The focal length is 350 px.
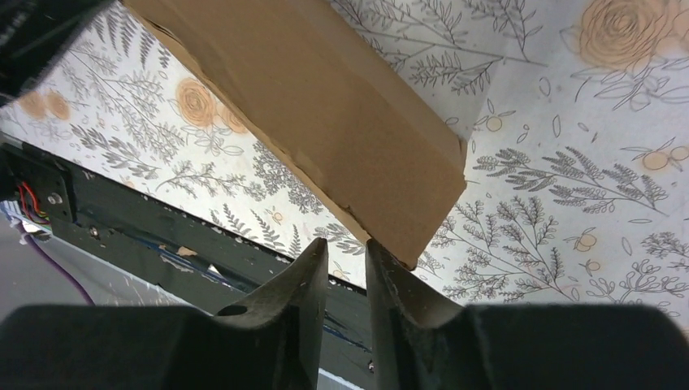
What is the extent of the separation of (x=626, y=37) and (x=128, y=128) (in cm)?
38.1

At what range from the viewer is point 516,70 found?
20.2 centimetres

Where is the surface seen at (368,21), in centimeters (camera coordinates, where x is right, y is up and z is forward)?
(1.3, 11.1, 21.9)

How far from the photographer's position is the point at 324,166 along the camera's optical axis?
15.2 centimetres

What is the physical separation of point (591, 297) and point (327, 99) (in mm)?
230

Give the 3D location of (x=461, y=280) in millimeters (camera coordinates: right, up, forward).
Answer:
(89, -64, 273)

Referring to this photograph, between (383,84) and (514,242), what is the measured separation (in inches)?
5.89

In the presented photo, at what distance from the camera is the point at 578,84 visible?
0.640 ft

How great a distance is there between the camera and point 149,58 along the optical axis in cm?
28.7

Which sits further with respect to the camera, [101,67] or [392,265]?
[101,67]

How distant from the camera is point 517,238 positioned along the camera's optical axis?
244mm

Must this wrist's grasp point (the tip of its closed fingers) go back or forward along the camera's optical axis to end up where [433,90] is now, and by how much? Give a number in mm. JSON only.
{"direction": "forward", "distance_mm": 73}

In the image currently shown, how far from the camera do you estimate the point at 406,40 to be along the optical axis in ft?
0.707

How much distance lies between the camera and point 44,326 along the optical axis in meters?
0.032

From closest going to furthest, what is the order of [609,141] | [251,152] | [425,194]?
[425,194] → [609,141] → [251,152]

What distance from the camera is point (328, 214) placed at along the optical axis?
11.46 inches

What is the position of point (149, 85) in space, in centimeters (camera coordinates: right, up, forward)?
(-17.0, 9.7, 29.8)

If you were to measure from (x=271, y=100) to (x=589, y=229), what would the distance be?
0.696 feet

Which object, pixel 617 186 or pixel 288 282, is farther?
pixel 617 186

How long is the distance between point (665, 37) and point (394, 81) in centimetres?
13.6

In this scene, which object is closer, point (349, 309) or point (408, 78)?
point (408, 78)

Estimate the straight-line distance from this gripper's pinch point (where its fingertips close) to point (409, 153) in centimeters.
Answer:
5.0

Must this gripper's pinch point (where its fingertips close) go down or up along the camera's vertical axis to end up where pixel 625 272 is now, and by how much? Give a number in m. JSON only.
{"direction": "down", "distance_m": 0.030}

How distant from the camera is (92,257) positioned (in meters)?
0.439

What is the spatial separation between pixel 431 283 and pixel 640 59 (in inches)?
7.66

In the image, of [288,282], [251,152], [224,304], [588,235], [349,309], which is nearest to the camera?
[288,282]

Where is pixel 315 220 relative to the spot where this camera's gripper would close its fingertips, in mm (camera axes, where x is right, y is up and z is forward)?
(-26, 0, 149)
